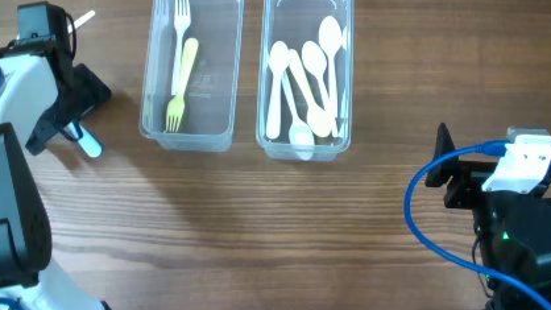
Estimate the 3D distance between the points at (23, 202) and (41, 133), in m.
0.37
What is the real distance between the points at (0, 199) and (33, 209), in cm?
3.2
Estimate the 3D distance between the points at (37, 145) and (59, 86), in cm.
20.2
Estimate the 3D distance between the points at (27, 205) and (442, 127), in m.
0.49
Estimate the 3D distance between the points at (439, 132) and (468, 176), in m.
0.09
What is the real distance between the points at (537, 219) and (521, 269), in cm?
5.4
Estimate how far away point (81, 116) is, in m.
0.85
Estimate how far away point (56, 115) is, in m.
0.79
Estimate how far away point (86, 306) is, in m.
0.66
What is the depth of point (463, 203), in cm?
72.1
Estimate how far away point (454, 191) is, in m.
0.70
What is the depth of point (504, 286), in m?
0.65
